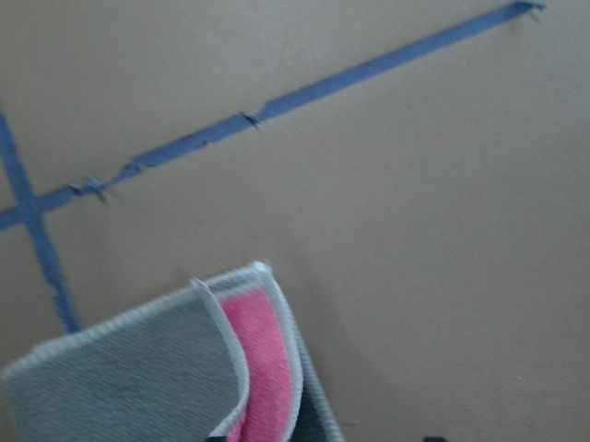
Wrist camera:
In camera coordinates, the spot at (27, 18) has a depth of 9.9 inches.
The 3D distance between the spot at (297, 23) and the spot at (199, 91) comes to 2.8 inches.
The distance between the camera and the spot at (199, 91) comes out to 9.7 inches.
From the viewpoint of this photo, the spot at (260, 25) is 10.1 inches away.
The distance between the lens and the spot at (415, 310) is 8.8 inches.
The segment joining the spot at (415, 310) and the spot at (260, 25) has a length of 7.3 inches.
